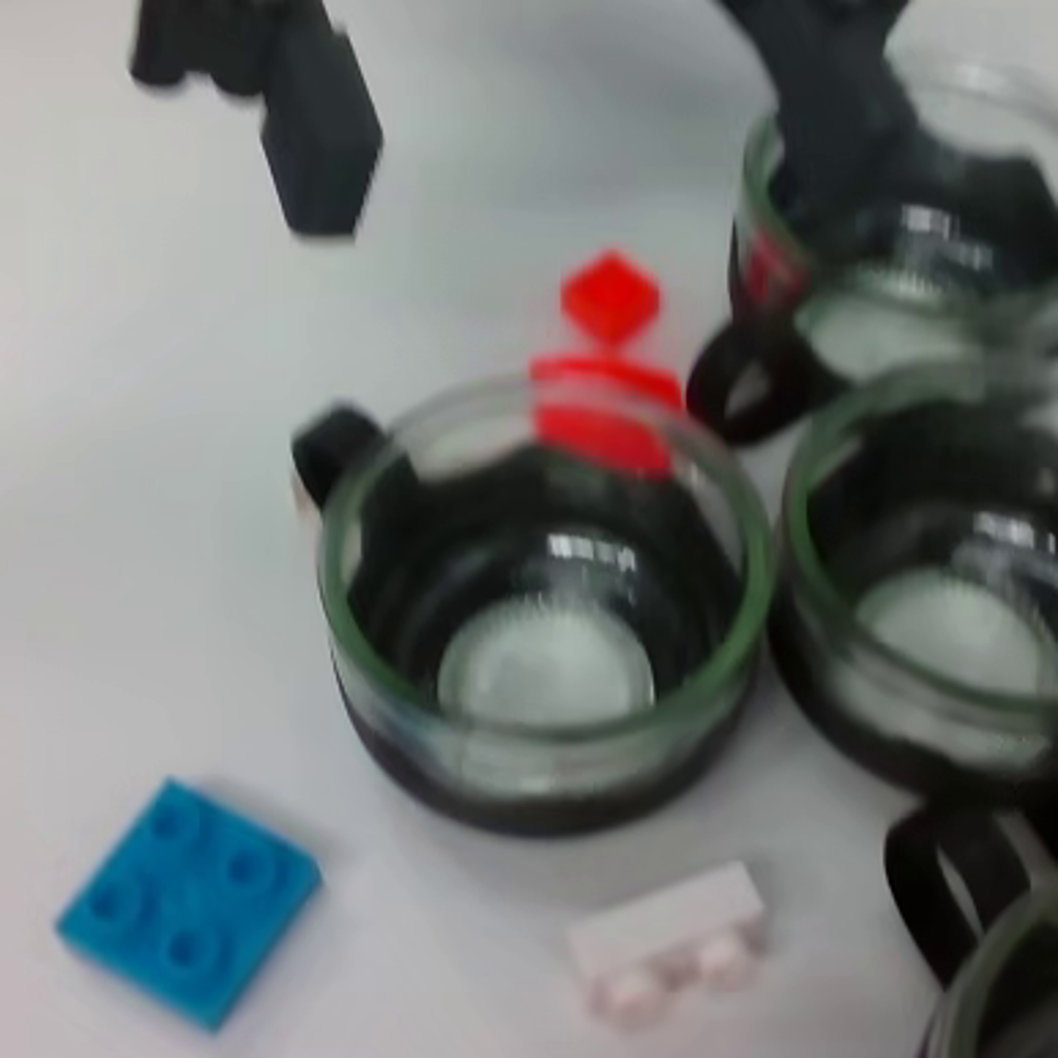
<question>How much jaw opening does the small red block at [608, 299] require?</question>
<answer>1.8cm.</answer>
